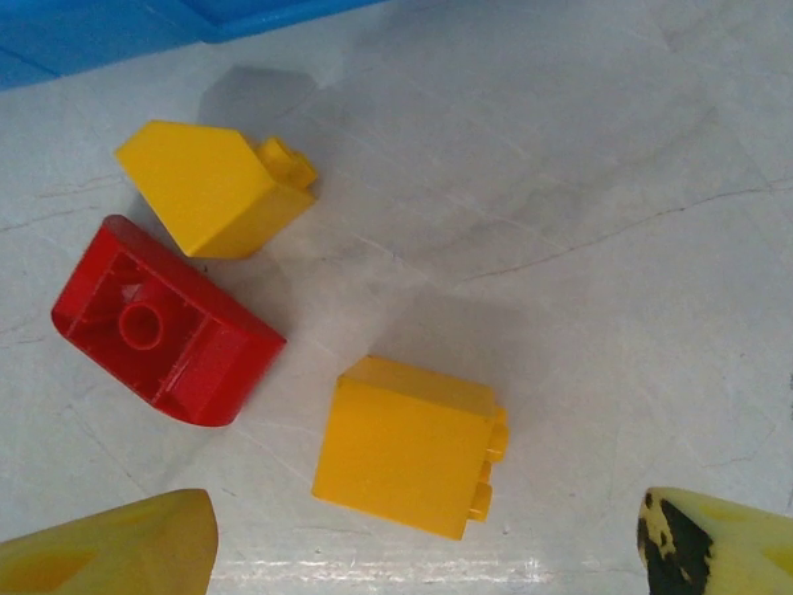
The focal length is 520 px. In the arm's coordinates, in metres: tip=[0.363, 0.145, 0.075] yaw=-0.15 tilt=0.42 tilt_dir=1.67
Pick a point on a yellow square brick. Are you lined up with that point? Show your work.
Yellow square brick: at (416, 436)
Spot straight below the gripper: (439, 462)
Gap right in the image ≈ -0.005 m
Gap up in the image ≈ 0.005 m
Image right, in the arm's axes = (cos(yaw), sin(yaw)) = (cos(-0.15), sin(-0.15)) = (0.989, -0.149)
Image up, in the arm's axes = (-sin(yaw), cos(yaw)) = (0.149, 0.989)
Move = gap right × image right + gap up × image up = -0.005 × (0.989, -0.149) + 0.005 × (0.149, 0.989) = (-0.004, 0.006) m
New position = tip + move = (0.363, 0.145) + (-0.004, 0.006) = (0.359, 0.151) m
Distance to move = √((-0.004)² + 0.006²) = 0.007 m
Lined up (within 0.02 m)? 0.007 < 0.02, so yes
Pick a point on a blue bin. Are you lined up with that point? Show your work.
Blue bin: at (50, 39)
Spot straight below the gripper: (439, 462)
Gap right in the image ≈ -0.085 m
Gap up in the image ≈ 0.097 m
Image right, in the arm's axes = (cos(yaw), sin(yaw)) = (cos(-0.15), sin(-0.15)) = (0.989, -0.149)
Image up, in the arm's axes = (-sin(yaw), cos(yaw)) = (0.149, 0.989)
Move = gap right × image right + gap up × image up = -0.085 × (0.989, -0.149) + 0.097 × (0.149, 0.989) = (-0.070, 0.109) m
New position = tip + move = (0.363, 0.145) + (-0.070, 0.109) = (0.293, 0.254) m
Distance to move = √((-0.070)² + 0.109²) = 0.130 m
Lined up (within 0.02 m)? 0.130 ≥ 0.02, so no
